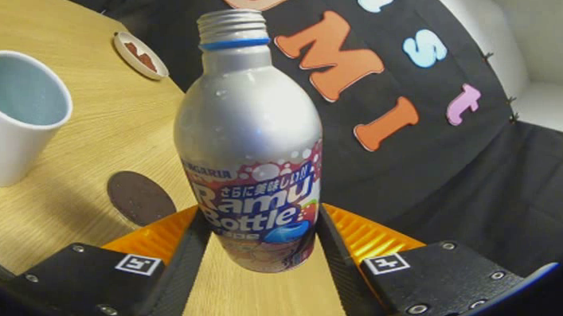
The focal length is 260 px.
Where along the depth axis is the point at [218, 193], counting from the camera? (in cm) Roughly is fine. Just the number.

11

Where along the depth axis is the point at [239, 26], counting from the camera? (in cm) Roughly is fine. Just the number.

8

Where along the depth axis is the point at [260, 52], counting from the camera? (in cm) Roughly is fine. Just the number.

9

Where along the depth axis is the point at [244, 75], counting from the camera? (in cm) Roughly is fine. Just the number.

9

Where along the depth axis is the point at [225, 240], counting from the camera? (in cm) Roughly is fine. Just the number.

13

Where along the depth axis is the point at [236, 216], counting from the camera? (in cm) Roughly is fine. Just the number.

11

